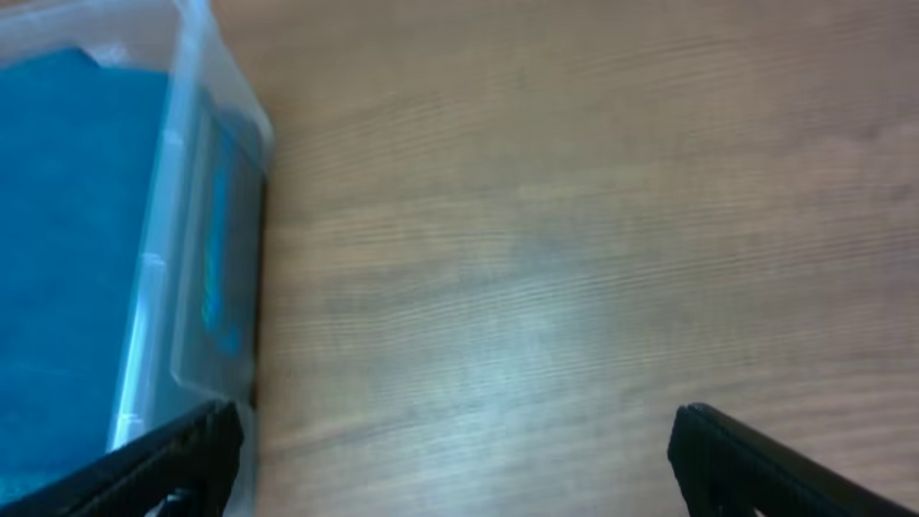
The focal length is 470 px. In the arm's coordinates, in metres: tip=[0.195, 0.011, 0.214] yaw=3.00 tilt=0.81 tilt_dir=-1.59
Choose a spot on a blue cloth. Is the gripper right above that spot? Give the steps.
Blue cloth: at (81, 108)
Spot straight below the gripper: (501, 436)
Error right in the picture ≈ -0.268 m
Error up in the picture ≈ 0.202 m
Picture right, in the arm's axes = (cos(yaw), sin(yaw)) = (cos(3.00), sin(3.00)) = (-0.990, 0.141)
Picture up, in the arm's axes = (-sin(yaw), cos(yaw)) = (-0.141, -0.990)
Move = error right × picture right + error up × picture up = -0.268 × (-0.990, 0.141) + 0.202 × (-0.141, -0.990) = (0.237, -0.238) m
New position = tip + move = (0.195, 0.011) + (0.237, -0.238) = (0.432, -0.227) m
Length of the move = √(0.237² + (-0.238)²) = 0.336 m
Lined up (within 0.02 m)? 0.336 ≥ 0.02, so no
